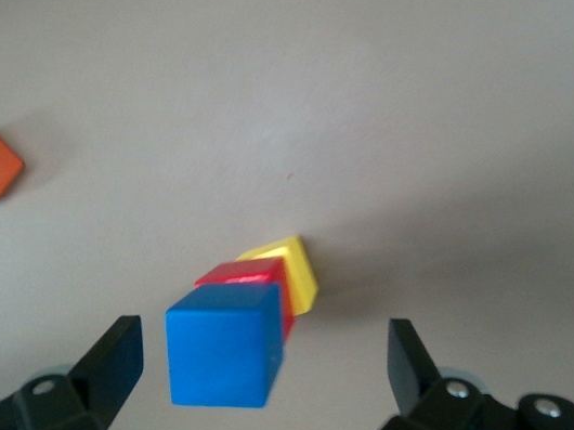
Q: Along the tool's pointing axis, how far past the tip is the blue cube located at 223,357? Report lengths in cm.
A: Something like 3.4 centimetres.
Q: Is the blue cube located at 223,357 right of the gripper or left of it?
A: From what I can see, left.
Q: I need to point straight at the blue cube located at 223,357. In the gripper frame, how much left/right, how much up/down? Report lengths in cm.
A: It's 2.4 centimetres to the left and 3.2 centimetres down in the gripper's frame.
